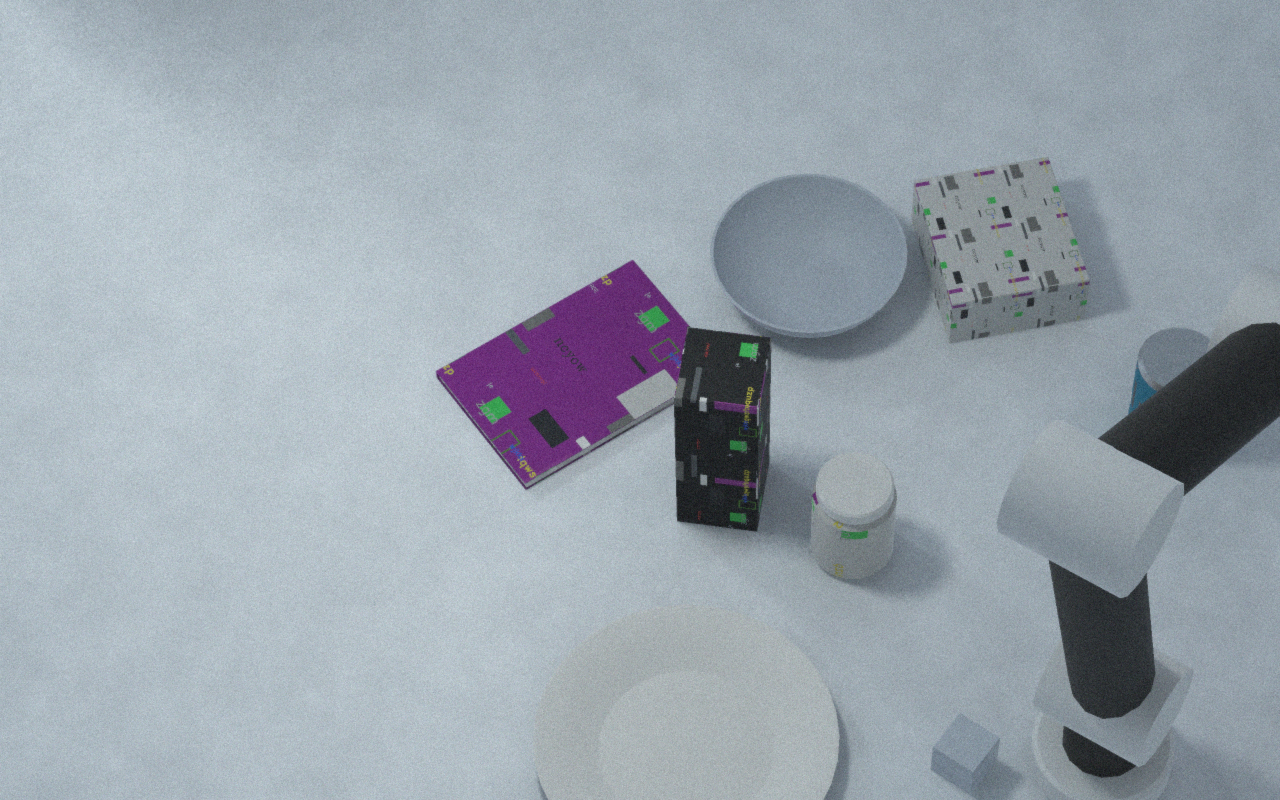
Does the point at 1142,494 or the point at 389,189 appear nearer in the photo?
the point at 1142,494

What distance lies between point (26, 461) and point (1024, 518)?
1.086 meters

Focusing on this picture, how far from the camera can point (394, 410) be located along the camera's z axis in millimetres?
3121

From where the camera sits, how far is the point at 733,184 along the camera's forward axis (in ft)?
10.677

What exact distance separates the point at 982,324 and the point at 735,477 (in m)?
0.309

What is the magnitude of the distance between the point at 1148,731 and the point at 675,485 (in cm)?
52.4

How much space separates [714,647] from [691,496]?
137 mm

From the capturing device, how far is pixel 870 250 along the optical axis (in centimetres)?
318.6

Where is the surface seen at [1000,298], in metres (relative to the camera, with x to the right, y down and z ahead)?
(0.323, -0.091, 3.104)

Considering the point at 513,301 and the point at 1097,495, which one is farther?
the point at 513,301

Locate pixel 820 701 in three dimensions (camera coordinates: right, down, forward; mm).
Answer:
(152, 254, 2924)

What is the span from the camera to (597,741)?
292.5cm

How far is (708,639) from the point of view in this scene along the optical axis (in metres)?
2.968

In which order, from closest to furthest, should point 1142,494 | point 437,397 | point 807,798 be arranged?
point 1142,494 → point 807,798 → point 437,397

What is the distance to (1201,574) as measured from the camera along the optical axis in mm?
3008

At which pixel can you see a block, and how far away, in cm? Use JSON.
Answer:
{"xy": [965, 753], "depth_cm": 287.1}

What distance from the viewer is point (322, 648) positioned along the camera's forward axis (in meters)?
2.986

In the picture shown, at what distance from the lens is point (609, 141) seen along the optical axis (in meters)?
3.286
